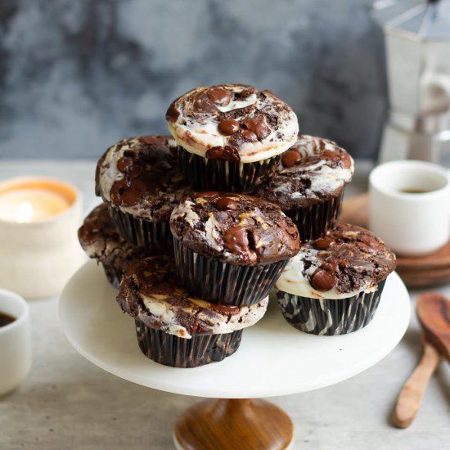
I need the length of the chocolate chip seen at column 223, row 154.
About 1.8 centimetres.
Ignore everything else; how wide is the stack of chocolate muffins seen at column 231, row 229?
About 17.3 centimetres.
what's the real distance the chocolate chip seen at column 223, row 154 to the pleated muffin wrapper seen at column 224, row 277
About 6.7 centimetres.
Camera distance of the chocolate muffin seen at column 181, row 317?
About 62.7 centimetres.
